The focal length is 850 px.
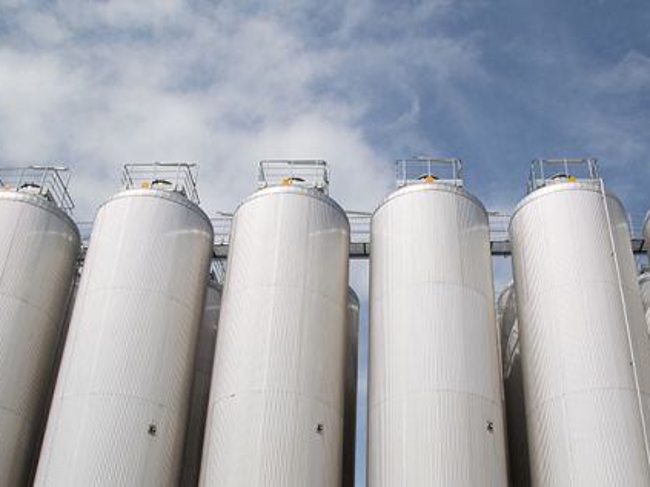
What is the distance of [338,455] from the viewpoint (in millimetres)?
23692

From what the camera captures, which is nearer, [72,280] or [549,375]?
[549,375]

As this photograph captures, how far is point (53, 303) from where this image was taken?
27362mm

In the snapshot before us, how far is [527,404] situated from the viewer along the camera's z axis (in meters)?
24.4

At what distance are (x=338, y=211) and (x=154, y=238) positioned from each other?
6.09m

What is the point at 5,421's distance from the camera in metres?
24.1

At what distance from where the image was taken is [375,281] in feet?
86.6

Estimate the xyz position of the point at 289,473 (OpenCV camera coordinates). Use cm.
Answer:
(-89, 587, 2170)

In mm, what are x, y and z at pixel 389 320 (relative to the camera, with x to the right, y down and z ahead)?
(1895, 2250, 24817)

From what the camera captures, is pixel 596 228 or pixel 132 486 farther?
pixel 596 228

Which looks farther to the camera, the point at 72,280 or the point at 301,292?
the point at 72,280

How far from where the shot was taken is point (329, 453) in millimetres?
23078

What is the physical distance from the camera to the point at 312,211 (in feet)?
89.3

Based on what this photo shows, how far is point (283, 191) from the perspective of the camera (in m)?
27.5

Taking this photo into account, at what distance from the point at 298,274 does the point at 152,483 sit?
7.23 metres

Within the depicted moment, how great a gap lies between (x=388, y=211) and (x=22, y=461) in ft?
43.4

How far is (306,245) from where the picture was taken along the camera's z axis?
26361 mm

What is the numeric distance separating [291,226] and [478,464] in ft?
30.7

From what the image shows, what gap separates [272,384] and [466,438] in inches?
211

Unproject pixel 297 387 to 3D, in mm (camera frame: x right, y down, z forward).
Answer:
(-749, 3944, 23241)

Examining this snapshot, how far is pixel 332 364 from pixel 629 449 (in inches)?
332
